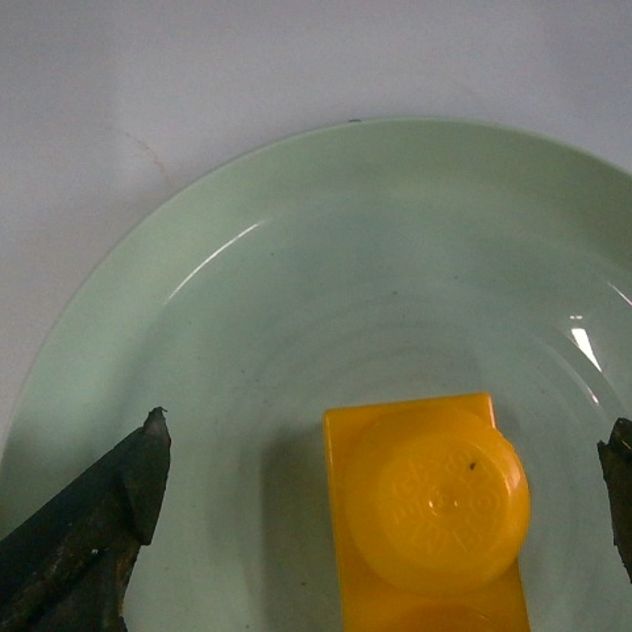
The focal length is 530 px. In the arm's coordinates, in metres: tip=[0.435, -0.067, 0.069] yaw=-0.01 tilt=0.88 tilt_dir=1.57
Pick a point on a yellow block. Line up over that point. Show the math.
Yellow block: pixel (429, 507)
Spot straight below the gripper: (381, 448)
Error right in the image ~ 0.006 m
Error up in the image ~ -0.012 m
Image right, in the arm's axes = (cos(yaw), sin(yaw)) = (cos(-0.01), sin(-0.01)) = (1.000, -0.010)
Image up, in the arm's axes = (-sin(yaw), cos(yaw)) = (0.010, 1.000)
Move = error right * image right + error up * image up = 0.006 * (1.000, -0.010) + (-0.012) * (0.010, 1.000) = (0.006, -0.012) m
New position = tip + move = (0.435, -0.067) + (0.006, -0.012) = (0.441, -0.079) m
Length of the move = sqrt(0.006**2 + (-0.012)**2) = 0.013 m
Lined up to begin with (within 0.02 m)? 0.013 < 0.02, so yes
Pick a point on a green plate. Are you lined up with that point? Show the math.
Green plate: pixel (231, 265)
Spot straight below the gripper: (381, 448)
Error right in the image ~ -0.034 m
Error up in the image ~ 0.049 m
Image right, in the arm's axes = (cos(yaw), sin(yaw)) = (cos(-0.01), sin(-0.01)) = (1.000, -0.010)
Image up, in the arm's axes = (-sin(yaw), cos(yaw)) = (0.010, 1.000)
Move = error right * image right + error up * image up = -0.034 * (1.000, -0.010) + 0.049 * (0.010, 1.000) = (-0.034, 0.049) m
New position = tip + move = (0.435, -0.067) + (-0.034, 0.049) = (0.401, -0.018) m
Length of the move = sqrt((-0.034)**2 + 0.049**2) = 0.060 m
Lined up (within 0.02 m)? 0.060 >= 0.02, so no
